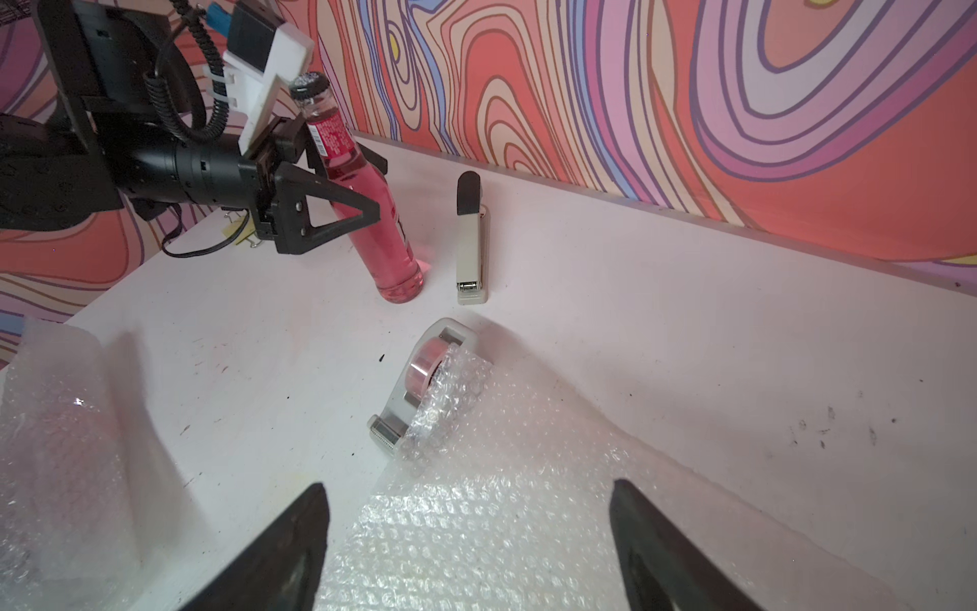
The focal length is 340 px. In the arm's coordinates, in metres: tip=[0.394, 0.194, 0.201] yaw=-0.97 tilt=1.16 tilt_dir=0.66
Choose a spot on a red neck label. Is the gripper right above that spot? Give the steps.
Red neck label: pixel (331, 134)
Spot straight below the gripper: (512, 567)
Error right in the image: about -0.122 m
Error up in the image: about 0.252 m
Image right, in the arm's axes = (cos(yaw), sin(yaw)) = (cos(-0.97), sin(-0.97)) = (0.565, -0.825)
Image up, in the arm's axes = (-sin(yaw), cos(yaw)) = (0.825, 0.565)
Move = error right * image right + error up * image up = -0.122 * (0.565, -0.825) + 0.252 * (0.825, 0.565) = (0.139, 0.243) m
Target = tip + move = (0.394, 0.194) + (0.139, 0.243) = (0.533, 0.437) m
Distance to move = sqrt(0.139^2 + 0.243^2) = 0.280 m
Lined up (within 0.02 m)? 0.280 >= 0.02, so no
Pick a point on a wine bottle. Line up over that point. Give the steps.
Wine bottle: pixel (389, 257)
Spot straight below the gripper: (512, 567)
Error right in the image: about -0.107 m
Error up in the image: about 0.232 m
Image right, in the arm's axes = (cos(yaw), sin(yaw)) = (cos(-0.97), sin(-0.97)) = (0.565, -0.825)
Image up, in the arm's axes = (-sin(yaw), cos(yaw)) = (0.825, 0.565)
Move = error right * image right + error up * image up = -0.107 * (0.565, -0.825) + 0.232 * (0.825, 0.565) = (0.131, 0.219) m
Target = tip + move = (0.394, 0.194) + (0.131, 0.219) = (0.525, 0.413) m
Distance to move = sqrt(0.131^2 + 0.219^2) = 0.255 m
Already lined up (within 0.02 m)? 0.255 >= 0.02, so no
